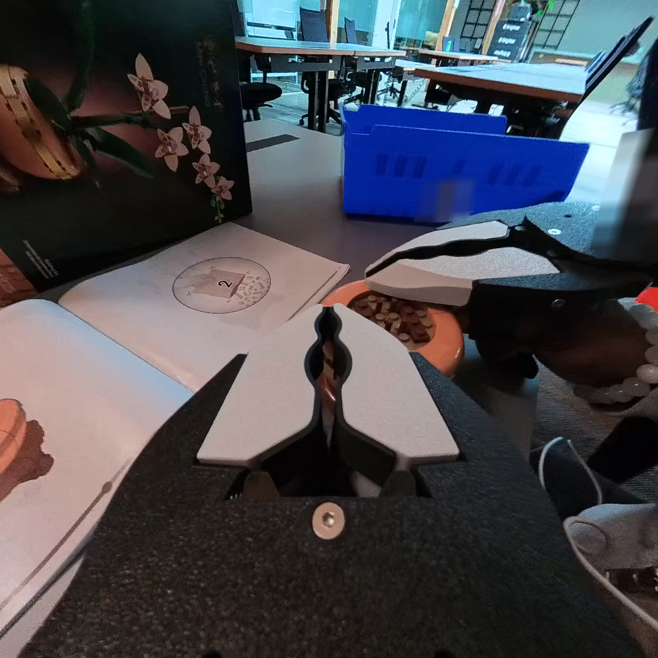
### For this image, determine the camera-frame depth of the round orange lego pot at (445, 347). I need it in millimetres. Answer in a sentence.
The depth of the round orange lego pot at (445, 347) is 134 mm.

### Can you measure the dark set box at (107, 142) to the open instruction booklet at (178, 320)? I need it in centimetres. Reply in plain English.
Straight-line distance, the dark set box at (107, 142) to the open instruction booklet at (178, 320): 15.2 cm.

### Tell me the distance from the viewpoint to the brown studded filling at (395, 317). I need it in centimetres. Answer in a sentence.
The brown studded filling at (395, 317) appears at a camera distance of 15.0 cm.

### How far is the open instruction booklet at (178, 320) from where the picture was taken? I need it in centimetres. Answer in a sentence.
The estimated depth of the open instruction booklet at (178, 320) from the camera is 22.8 cm.

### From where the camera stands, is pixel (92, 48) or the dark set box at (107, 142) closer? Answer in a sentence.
Comparing how far pixel (92, 48) and the dark set box at (107, 142) are from the camera, the nearer is pixel (92, 48).

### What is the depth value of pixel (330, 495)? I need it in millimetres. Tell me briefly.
Pixel (330, 495) is at a depth of 150 mm.

